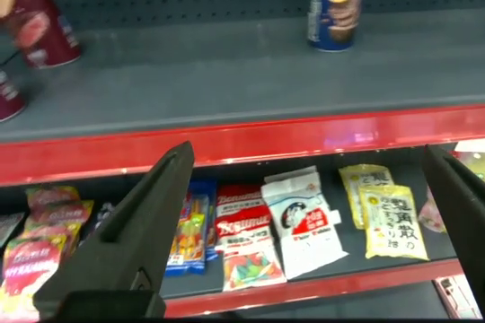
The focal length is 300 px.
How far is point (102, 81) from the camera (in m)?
0.366
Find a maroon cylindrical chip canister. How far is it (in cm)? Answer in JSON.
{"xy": [34, 21], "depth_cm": 35.9}
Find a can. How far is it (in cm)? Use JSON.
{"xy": [334, 13], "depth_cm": 37.7}
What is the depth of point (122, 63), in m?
0.404
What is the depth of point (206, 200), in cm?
70.2
